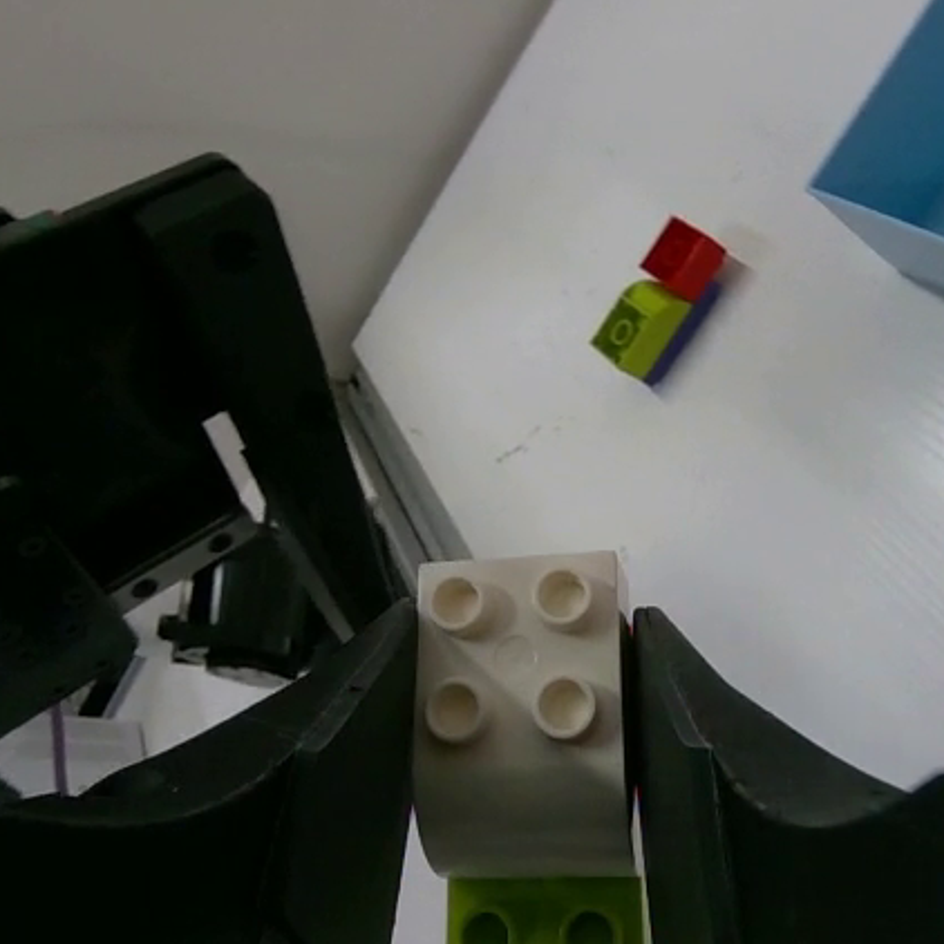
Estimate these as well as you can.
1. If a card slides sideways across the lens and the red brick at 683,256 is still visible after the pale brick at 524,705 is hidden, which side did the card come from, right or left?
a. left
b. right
a
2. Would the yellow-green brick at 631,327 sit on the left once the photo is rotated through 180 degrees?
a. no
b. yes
b
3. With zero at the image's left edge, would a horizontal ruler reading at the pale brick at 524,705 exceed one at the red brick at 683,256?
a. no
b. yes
a
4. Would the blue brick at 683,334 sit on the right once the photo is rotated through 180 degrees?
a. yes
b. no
b
